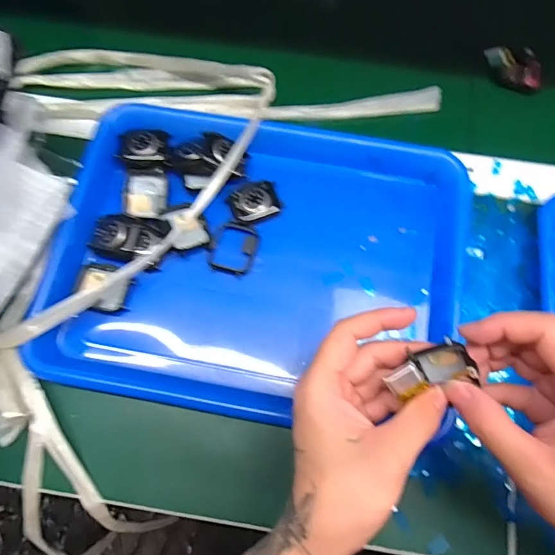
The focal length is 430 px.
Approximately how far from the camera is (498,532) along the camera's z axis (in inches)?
12.39

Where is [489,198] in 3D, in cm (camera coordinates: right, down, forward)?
(19.4, -7.2, 39.4)

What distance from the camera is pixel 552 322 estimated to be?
222 millimetres

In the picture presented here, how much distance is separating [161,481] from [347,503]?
0.17 metres

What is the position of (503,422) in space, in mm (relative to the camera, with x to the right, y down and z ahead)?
(123, 79, 234)

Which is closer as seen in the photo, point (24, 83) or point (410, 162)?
point (410, 162)

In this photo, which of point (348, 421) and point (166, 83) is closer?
point (348, 421)

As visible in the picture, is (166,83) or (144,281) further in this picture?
(166,83)

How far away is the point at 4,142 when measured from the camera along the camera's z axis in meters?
0.29

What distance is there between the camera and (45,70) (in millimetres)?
427

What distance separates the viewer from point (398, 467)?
22.3 centimetres

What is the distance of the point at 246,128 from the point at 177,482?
296 mm

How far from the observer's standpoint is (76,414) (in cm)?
33.3

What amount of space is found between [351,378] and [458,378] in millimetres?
63

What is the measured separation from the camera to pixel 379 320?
25.3 centimetres

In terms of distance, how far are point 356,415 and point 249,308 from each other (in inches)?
5.96

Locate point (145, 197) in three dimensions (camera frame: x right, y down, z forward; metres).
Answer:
(-0.117, -0.071, 0.382)

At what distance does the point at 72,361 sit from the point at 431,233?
12.30 inches

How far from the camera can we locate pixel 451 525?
318mm

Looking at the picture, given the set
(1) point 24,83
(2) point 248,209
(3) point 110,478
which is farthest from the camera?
(1) point 24,83

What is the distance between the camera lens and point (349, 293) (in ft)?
1.20

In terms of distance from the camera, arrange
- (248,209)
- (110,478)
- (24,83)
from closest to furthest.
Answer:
(110,478)
(248,209)
(24,83)

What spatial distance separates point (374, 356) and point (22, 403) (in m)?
0.25
